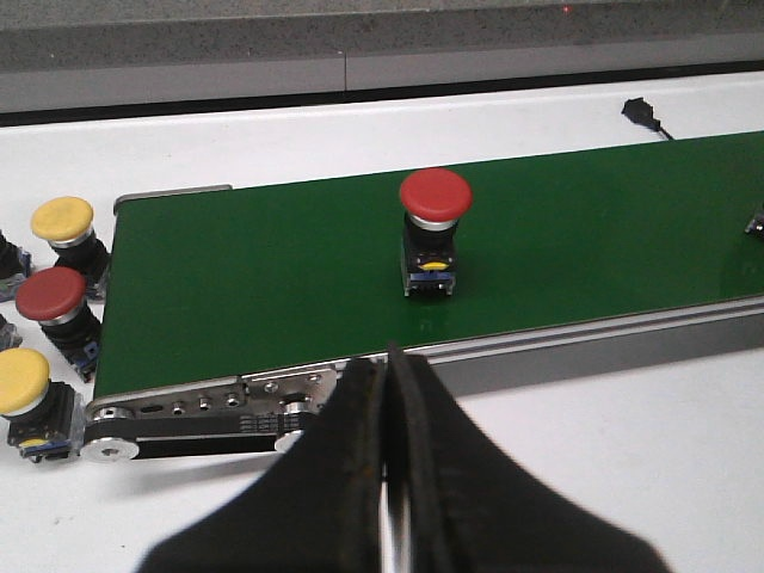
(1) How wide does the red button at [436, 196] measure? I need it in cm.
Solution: around 3.7 cm
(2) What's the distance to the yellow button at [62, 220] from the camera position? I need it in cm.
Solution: around 38.4 cm
